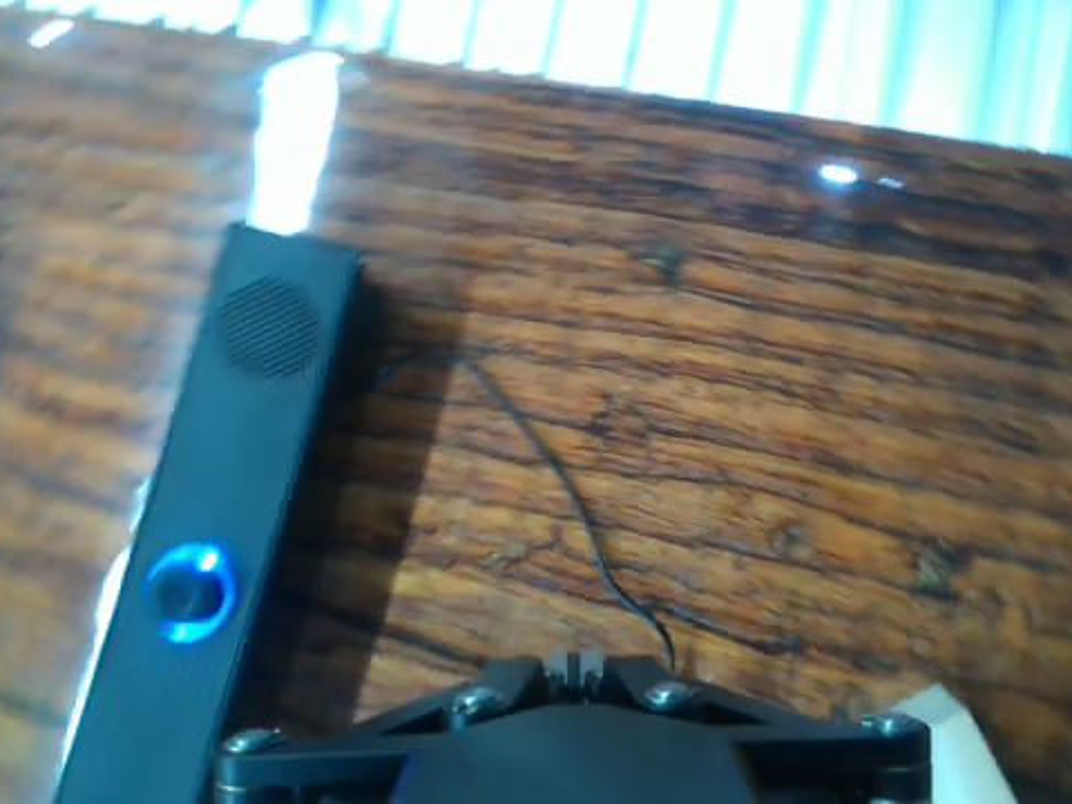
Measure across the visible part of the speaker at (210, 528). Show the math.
True size ≈ 5.7 cm
Edge pixels: (144, 507), (274, 548)
Apparent size = √((274 − 144)² + (548 − 507)²) = 136 px
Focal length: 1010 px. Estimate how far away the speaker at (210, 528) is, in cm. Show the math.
Distance from the camera = focal length × true size ÷ apparent size = 1010 × 5.7 ÷ 136 = 42.3 cm
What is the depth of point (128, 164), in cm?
50.8
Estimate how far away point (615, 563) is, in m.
0.447
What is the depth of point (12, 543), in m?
0.494
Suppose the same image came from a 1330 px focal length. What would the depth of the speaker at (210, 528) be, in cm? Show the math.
Distance from the camera = focal length × true size ÷ apparent size = 1330 × 5.7 ÷ 136 = 55.7 cm
